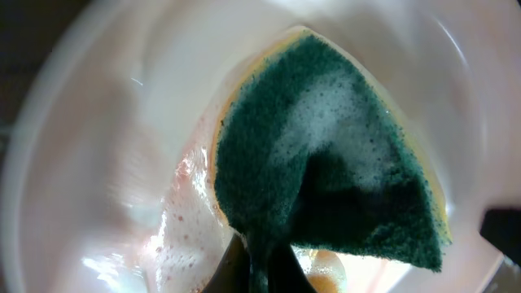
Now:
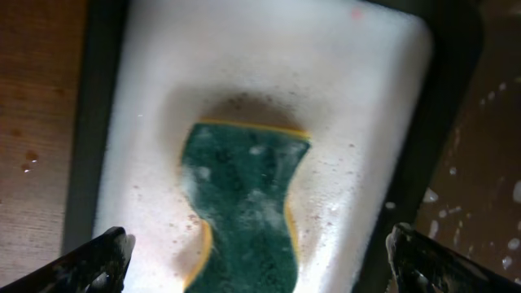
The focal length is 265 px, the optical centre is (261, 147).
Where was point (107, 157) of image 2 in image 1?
out of view
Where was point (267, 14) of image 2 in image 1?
out of view
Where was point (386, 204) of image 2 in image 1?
out of view
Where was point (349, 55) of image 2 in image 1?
out of view
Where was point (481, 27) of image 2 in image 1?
out of view
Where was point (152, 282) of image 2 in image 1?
out of view
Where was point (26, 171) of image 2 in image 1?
out of view
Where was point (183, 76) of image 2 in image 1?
out of view
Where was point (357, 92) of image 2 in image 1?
out of view
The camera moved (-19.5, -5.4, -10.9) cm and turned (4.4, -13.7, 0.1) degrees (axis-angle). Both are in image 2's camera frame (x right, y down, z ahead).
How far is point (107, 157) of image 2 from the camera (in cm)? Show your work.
Same point in image 1: out of view, so can't triangulate
Depth ≈ 16.3 cm
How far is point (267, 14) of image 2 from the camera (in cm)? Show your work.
Same point in image 1: out of view, so can't triangulate
Depth ≈ 15.1 cm
